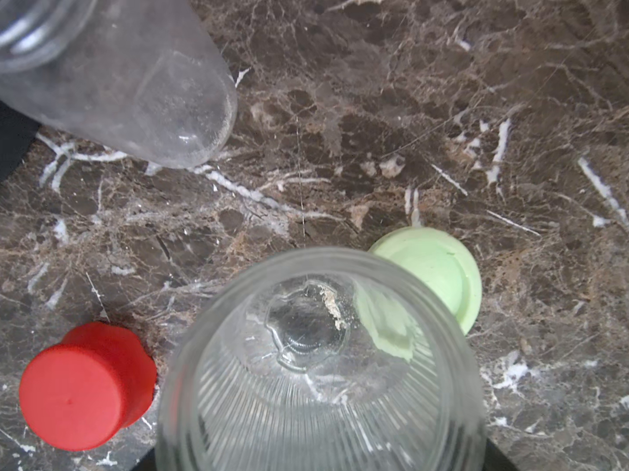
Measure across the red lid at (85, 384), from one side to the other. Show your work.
Physical size ≈ 6.2 cm
Edge pixels: (56, 343), (118, 431)
Size in the image = sqrt((118 - 56)^2 + (431 - 343)^2) = 108 px
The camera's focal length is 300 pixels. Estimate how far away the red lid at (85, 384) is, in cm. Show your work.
Depth = focal length * physical size / size in the image = 300 * 6.2 / 108 = 17.2 cm
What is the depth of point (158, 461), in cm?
7.2
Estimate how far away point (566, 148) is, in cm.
19.4
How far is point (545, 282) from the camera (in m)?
0.204
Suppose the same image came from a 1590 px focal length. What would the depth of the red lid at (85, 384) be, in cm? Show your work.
Depth = focal length * physical size / size in the image = 1590 * 6.2 / 108 = 91.3 cm
